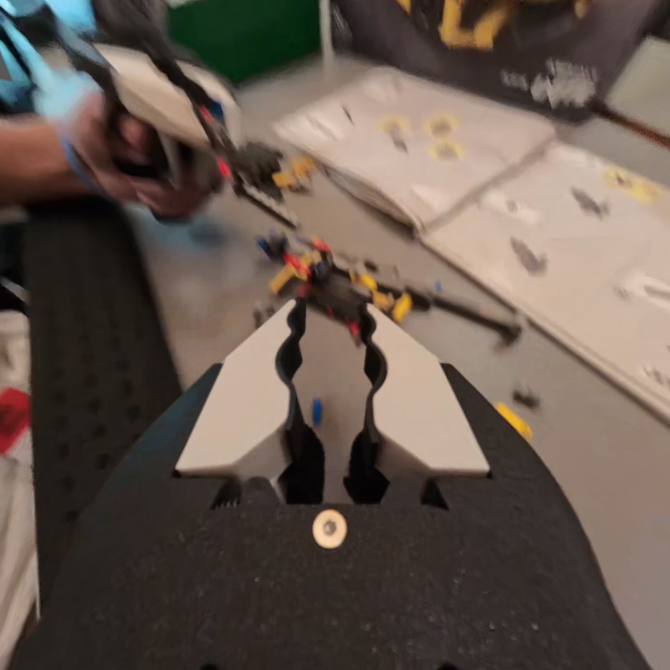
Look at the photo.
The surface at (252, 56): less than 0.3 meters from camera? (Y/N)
N
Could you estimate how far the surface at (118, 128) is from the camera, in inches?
6.8 inches
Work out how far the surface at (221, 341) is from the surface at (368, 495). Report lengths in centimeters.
16.0 centimeters
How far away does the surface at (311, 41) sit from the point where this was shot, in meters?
0.429 meters
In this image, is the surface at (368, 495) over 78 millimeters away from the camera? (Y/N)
Y
